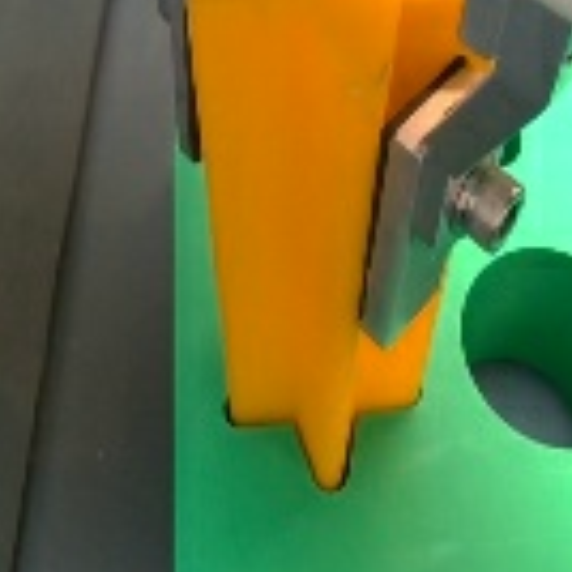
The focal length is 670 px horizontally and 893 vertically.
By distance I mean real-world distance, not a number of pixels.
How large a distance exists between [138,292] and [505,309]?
0.14 meters

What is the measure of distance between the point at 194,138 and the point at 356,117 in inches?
2.06

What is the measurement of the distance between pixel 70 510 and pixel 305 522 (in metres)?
0.10

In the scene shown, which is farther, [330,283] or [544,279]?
[544,279]

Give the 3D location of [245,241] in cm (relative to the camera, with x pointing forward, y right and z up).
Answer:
(15.1, -0.9, 0.7)

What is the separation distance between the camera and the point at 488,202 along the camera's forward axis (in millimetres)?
114

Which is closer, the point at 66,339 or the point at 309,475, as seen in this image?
the point at 309,475

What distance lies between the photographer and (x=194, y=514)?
173 millimetres

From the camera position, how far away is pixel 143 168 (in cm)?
30.4

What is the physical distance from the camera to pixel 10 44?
0.949ft

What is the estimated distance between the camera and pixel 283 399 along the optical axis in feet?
0.58

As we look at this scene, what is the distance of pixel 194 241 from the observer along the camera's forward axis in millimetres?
216

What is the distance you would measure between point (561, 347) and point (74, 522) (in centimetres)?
17.6

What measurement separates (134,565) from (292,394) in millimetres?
87

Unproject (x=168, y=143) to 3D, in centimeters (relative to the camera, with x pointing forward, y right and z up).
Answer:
(31.2, -5.5, 4.9)

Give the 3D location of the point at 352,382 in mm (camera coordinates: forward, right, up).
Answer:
(159, 16, -17)

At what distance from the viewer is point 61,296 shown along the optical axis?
0.27 meters

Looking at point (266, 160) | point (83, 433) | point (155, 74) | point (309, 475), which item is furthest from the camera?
point (155, 74)

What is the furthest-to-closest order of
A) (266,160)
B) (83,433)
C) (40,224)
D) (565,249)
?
(40,224) → (83,433) → (565,249) → (266,160)

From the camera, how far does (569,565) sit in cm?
16.9

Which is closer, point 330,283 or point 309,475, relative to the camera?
point 330,283

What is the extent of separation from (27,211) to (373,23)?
195 mm

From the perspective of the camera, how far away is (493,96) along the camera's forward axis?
10.4 cm
